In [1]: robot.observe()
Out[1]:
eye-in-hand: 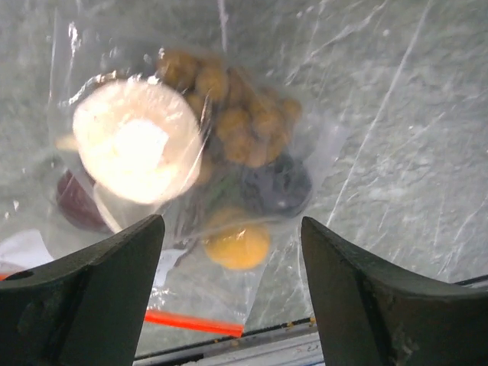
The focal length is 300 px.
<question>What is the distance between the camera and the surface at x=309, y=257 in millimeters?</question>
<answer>I'd estimate 132 mm.</answer>
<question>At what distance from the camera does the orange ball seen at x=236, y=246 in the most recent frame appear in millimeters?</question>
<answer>Its depth is about 262 mm.</answer>
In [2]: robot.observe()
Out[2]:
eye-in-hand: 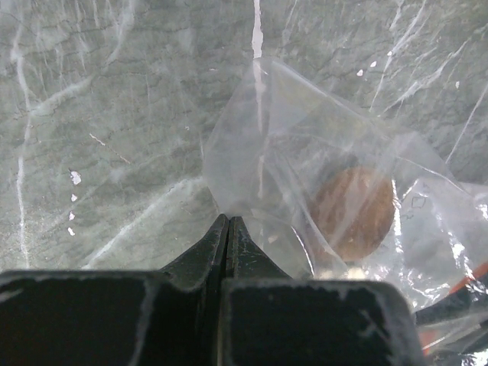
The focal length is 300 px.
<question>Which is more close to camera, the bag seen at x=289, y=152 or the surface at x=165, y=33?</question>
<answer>That would be the surface at x=165, y=33.</answer>
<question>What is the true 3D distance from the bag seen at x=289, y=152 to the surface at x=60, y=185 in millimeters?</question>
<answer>About 131 mm.</answer>
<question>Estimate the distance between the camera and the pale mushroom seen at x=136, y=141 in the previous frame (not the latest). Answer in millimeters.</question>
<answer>It's about 178 mm away.</answer>
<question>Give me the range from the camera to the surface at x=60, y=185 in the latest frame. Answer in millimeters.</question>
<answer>Maybe 147 mm.</answer>
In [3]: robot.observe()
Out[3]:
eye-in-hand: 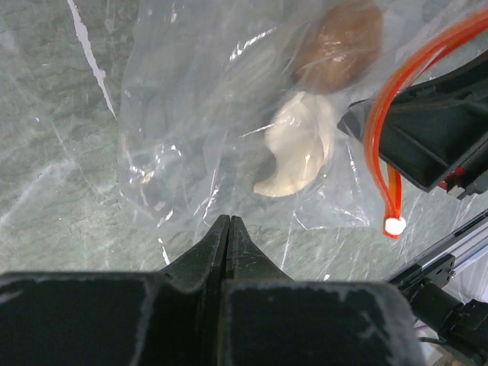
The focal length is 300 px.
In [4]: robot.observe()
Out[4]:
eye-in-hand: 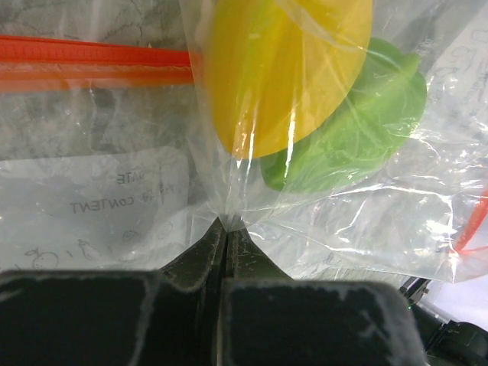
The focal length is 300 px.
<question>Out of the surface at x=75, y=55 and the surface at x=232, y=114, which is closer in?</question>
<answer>The closer one is the surface at x=75, y=55.</answer>
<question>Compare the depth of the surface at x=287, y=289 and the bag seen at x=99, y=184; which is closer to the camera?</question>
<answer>That's the surface at x=287, y=289.</answer>
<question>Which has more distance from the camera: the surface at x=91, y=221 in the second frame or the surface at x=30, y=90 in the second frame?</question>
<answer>The surface at x=91, y=221 in the second frame is further.</answer>
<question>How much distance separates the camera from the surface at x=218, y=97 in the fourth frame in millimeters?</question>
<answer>124 mm, roughly.</answer>
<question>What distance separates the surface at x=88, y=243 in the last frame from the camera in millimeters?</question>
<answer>The camera is 124 mm from the surface at x=88, y=243 in the last frame.</answer>
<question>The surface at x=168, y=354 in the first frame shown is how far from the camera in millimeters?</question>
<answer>365 mm or so.</answer>
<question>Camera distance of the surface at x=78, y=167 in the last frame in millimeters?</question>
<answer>Roughly 112 mm.</answer>
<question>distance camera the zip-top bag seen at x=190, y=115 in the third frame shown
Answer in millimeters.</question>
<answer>224 mm or so.</answer>
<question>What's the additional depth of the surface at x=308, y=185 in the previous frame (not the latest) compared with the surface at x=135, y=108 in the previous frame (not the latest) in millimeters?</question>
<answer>The surface at x=308, y=185 in the previous frame (not the latest) is farther by 102 mm.</answer>
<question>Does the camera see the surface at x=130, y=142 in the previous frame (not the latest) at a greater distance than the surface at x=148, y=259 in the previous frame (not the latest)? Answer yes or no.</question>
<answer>no</answer>
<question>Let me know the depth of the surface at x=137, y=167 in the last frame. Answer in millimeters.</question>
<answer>Roughly 127 mm from the viewpoint.</answer>
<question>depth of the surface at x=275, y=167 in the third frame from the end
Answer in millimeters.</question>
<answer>Somewhere near 193 mm.</answer>
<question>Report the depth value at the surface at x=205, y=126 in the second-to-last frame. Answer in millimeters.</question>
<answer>It's about 232 mm away.</answer>
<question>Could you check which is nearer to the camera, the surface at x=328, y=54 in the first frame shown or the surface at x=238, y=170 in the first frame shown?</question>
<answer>The surface at x=238, y=170 in the first frame shown is closest.</answer>
